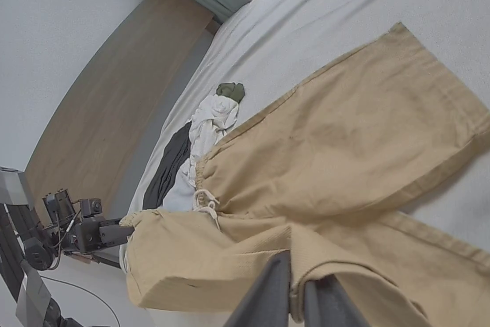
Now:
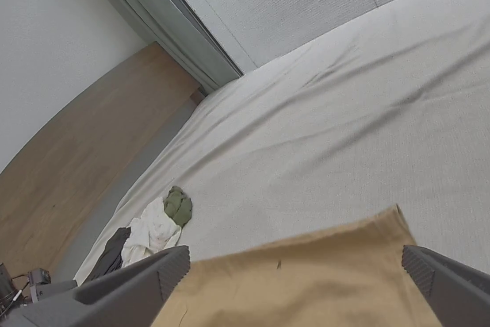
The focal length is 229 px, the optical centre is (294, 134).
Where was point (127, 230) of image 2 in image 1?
[187, 124]
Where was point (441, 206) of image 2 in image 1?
[427, 17]
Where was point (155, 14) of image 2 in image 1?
out of view
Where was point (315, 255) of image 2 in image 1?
[354, 61]
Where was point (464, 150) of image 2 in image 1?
out of view
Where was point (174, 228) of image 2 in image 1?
[233, 103]
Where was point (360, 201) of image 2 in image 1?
[378, 29]
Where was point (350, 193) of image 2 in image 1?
[370, 27]
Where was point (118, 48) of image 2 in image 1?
out of view
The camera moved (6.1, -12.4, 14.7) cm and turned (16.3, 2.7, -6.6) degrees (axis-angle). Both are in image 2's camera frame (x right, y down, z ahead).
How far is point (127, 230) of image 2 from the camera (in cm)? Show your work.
In image 1: (187, 124)
Lens distortion: too large to triangulate
Depth ≈ 47.6 cm
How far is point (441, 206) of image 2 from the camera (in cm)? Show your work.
In image 1: (427, 17)
Lens distortion: too large to triangulate
Depth ≈ 17.9 cm
